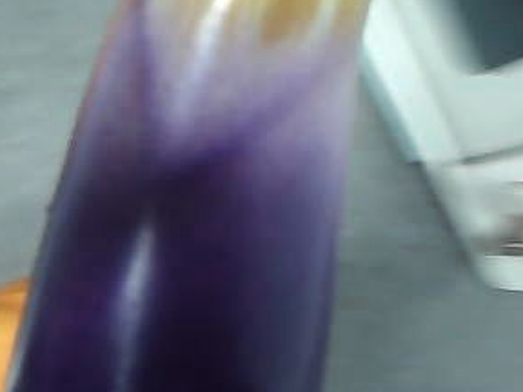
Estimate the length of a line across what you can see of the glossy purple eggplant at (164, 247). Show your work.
True span ~ 3.2 cm
Opposite edges: (45, 236), (334, 263)
Span in the image = sqrt((334 - 45)**2 + (263 - 236)**2) = 290 px
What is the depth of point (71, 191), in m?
0.086
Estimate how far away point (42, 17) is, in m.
0.363
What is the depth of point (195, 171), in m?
0.081
